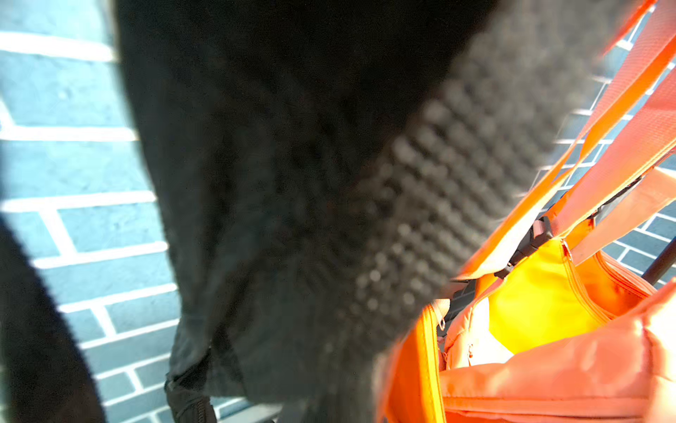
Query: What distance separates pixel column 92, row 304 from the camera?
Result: 19.4 cm
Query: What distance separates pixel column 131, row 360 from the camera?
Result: 23.1 cm
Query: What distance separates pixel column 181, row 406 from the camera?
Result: 6.6 cm
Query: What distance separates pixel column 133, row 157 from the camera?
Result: 16.3 cm
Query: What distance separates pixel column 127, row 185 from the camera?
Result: 16.8 cm
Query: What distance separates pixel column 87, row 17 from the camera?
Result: 12.7 cm
